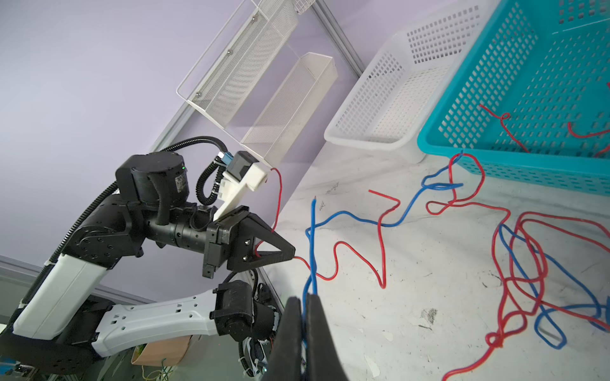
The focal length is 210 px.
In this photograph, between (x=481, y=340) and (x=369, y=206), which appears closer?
(x=481, y=340)

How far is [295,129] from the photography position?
23.41 inches

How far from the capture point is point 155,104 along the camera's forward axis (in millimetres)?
562

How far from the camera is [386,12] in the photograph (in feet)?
1.920

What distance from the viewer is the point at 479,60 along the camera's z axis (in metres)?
0.347

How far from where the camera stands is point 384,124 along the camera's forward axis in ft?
1.882

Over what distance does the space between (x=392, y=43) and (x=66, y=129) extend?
833 mm

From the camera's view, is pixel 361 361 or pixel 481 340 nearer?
pixel 481 340

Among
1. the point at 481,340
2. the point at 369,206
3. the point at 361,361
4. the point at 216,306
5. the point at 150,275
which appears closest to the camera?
the point at 481,340

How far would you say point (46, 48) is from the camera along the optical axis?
458 mm

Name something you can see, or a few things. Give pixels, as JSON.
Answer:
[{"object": "blue cable", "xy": [345, 213]}]

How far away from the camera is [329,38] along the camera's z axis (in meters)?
0.739

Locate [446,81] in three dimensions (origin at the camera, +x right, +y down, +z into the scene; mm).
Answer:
(239, -159, 354)

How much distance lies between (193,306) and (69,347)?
0.569ft

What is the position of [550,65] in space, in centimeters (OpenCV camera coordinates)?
(40.6, -18.2, 34.9)

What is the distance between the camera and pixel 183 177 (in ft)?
0.917

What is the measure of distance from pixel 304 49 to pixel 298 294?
0.688m

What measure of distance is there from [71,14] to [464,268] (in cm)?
87.1
